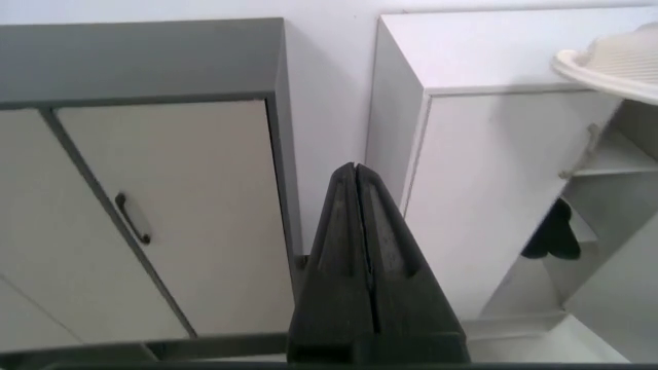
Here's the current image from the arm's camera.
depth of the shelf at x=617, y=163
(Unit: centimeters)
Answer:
56.8 centimeters
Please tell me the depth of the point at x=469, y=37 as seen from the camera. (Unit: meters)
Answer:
0.454 meters
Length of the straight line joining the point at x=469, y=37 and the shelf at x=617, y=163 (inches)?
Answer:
14.2 inches
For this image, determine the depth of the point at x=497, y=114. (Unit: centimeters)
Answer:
39.3 centimeters
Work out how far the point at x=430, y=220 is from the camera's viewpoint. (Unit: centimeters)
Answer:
51.6 centimeters
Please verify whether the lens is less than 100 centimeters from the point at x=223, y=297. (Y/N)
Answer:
Y
